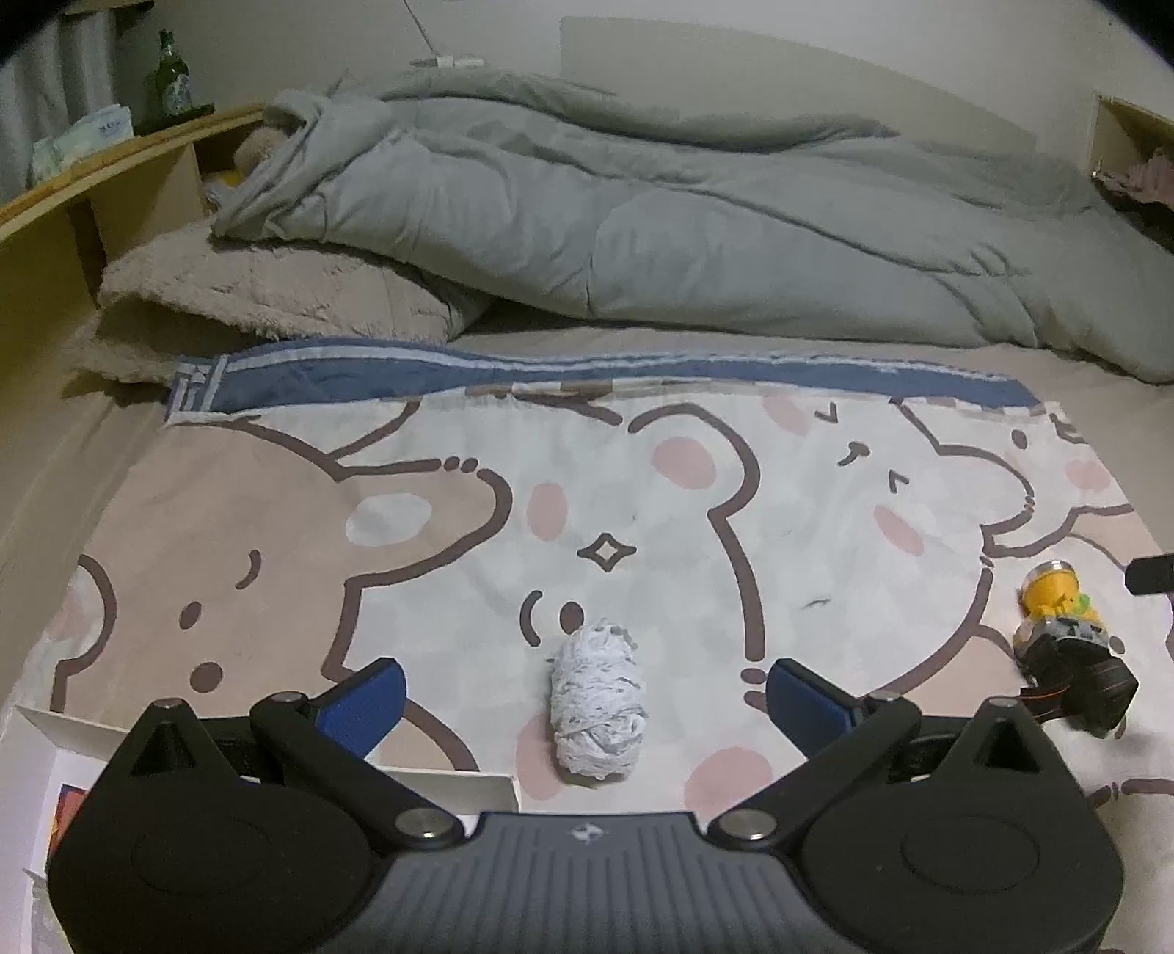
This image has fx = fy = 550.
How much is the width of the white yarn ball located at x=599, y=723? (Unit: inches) 1.8
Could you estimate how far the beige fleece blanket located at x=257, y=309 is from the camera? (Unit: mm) 424
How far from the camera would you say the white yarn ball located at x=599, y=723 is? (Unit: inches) 9.6
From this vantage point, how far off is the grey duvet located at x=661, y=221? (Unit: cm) 54.9
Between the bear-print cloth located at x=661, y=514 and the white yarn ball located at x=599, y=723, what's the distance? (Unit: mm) 168
